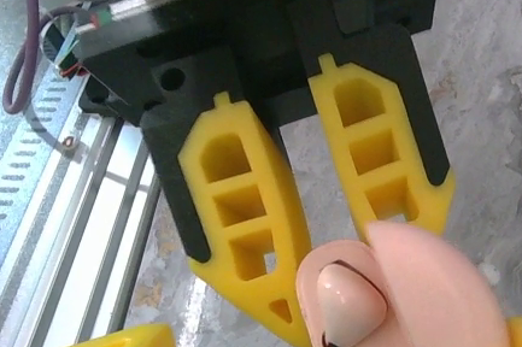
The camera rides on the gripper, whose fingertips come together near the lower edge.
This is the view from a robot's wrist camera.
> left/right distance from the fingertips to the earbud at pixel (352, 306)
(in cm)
For the earbud at pixel (352, 306): 0.3 cm right.
